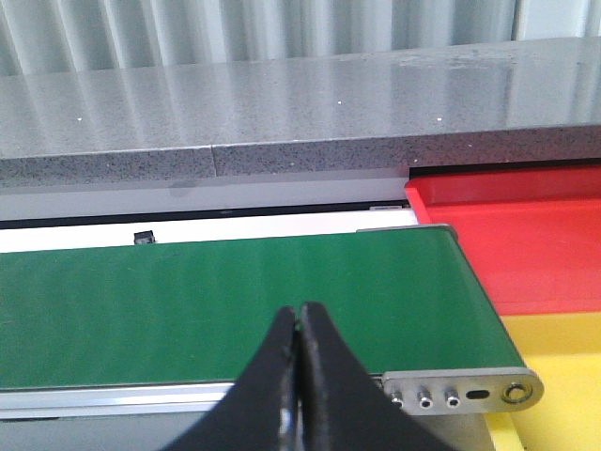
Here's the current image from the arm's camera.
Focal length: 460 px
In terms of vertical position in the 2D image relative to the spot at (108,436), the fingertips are further up.
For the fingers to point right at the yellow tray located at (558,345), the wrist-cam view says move down.
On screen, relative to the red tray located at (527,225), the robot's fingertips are lower.
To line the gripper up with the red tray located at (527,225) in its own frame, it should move 23.8 cm to the right and 11.3 cm down.
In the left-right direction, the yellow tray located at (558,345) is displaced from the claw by 17.9 cm to the right.
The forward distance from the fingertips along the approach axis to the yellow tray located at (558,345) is 17.9 cm.
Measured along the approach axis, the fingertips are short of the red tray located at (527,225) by 36.3 cm.
